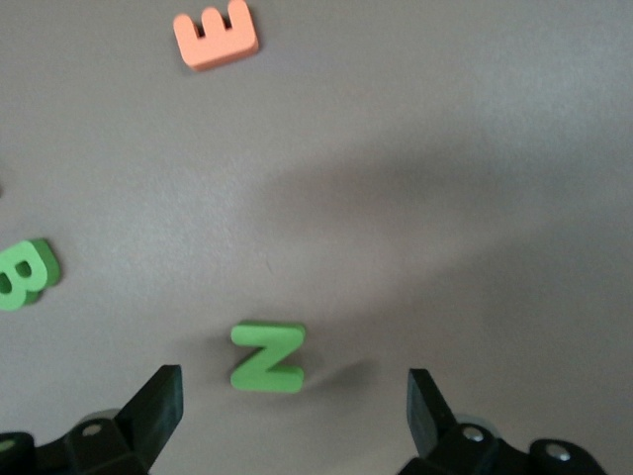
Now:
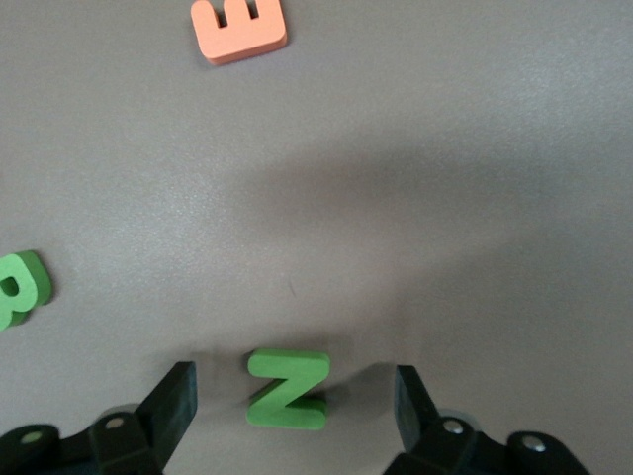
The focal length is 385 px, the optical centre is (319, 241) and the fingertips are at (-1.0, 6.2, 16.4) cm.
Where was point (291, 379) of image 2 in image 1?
[269, 347]
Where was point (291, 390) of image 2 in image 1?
[270, 357]
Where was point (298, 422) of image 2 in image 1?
[276, 385]
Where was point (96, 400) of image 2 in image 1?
[100, 370]
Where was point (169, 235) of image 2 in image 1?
[161, 222]
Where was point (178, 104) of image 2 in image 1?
[165, 106]
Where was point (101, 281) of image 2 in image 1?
[102, 264]
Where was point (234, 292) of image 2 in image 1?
[219, 270]
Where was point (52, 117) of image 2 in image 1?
[57, 120]
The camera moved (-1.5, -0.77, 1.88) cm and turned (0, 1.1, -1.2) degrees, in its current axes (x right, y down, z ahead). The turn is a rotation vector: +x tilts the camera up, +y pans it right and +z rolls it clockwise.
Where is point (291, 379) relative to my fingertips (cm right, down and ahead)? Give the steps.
Same point in image 1: (269, 347)
Lens distortion: small
With the camera's turn undone = (269, 347) rotated by (0, -1.1, 1.2) degrees = (259, 346)
Shift in y = 346 − 379 = -33 px
Pixels from centre = 346 − 241 = 105 px
Depth = (focal length × move down − pixels from centre × move ahead) ÷ shift = (385 × (-0.77) − 105 × 1.88) ÷ (-33) = (-296.45 − 197.4) ÷ (-33) = -493.85 ÷ (-33) = 15.0 cm
Right of the camera = (x − centre x) × depth ÷ focal length = (291 − 319) × 15.0 ÷ 385 = -1.1 cm
Down from the camera = (y − centre y) × depth ÷ focal length = (379 − 241) × 15.0 ÷ 385 = 5.4 cm
From the fingertips = (right, down, depth) − fingertips = (-1.1, 5.4, 15.0) − (-1.0, 6.2, 16.4) = (-0.1, -0.8, -1.4) cm
Between the fingers? yes
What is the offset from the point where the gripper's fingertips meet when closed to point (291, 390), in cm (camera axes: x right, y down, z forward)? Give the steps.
Same point in image 1: (270, 357)
Lens distortion: small
With the camera's turn undone = (270, 357) rotated by (0, -1.1, 1.2) degrees = (260, 356)
Shift in y = 356 − 390 = -34 px
Pixels from centre = 356 − 241 = 115 px
Depth = (focal length × move down − pixels from centre × move ahead) ÷ shift = (385 × (-0.77) − 115 × 1.88) ÷ (-34) = (-296.45 − 216.2) ÷ (-34) = -512.65 ÷ (-34) = 15.1 cm
Right of the camera = (x − centre x) × depth ÷ focal length = (291 − 319) × 15.1 ÷ 385 = -1.1 cm
Down from the camera = (y − centre y) × depth ÷ focal length = (390 − 241) × 15.1 ÷ 385 = 5.8 cm
From the fingertips = (right, down, depth) − fingertips = (-1.1, 5.8, 15.1) − (-1.0, 6.2, 16.4) = (-0.1, -0.4, -1.3) cm
Between the fingers? yes
